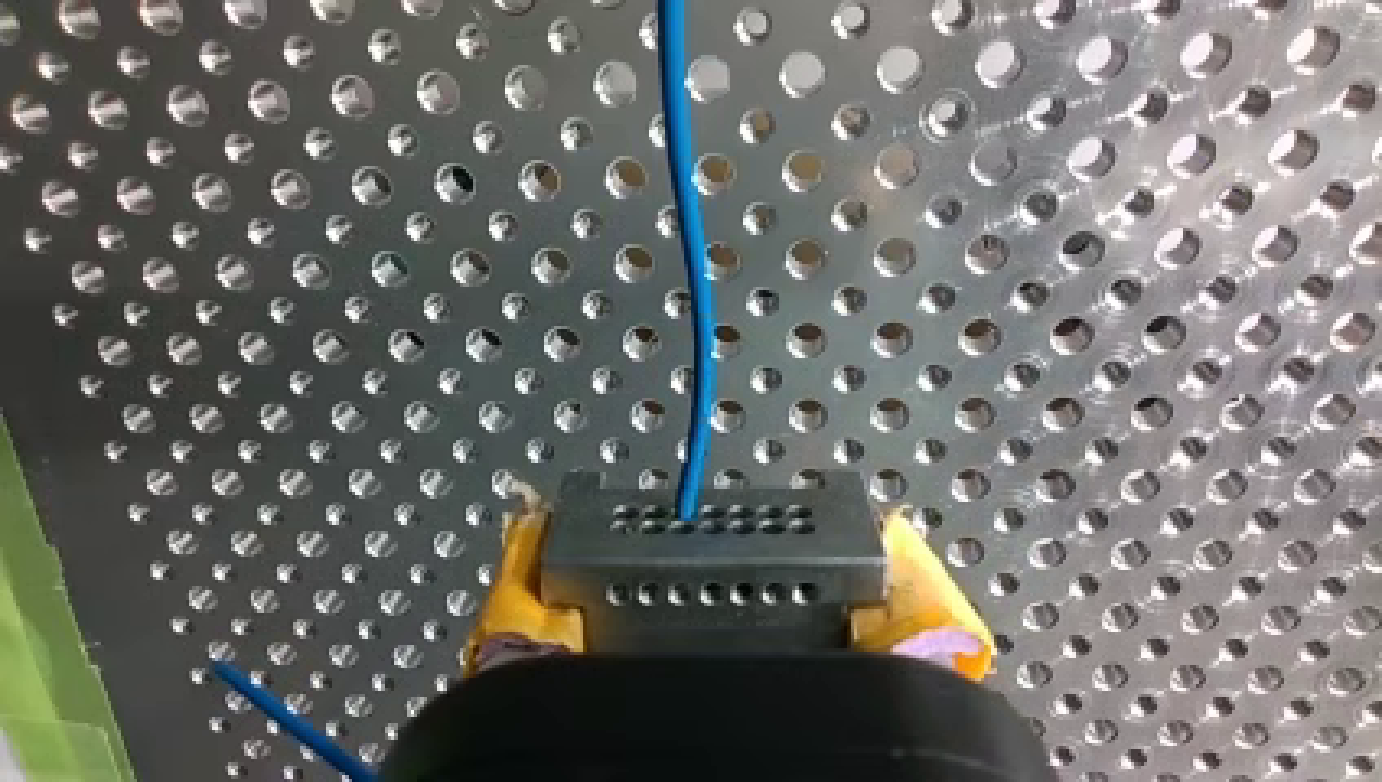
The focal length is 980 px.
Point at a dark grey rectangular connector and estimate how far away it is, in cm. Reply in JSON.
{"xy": [741, 578], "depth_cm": 11.8}
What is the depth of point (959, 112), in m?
0.21
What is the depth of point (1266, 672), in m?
0.27
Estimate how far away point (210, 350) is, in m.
0.26
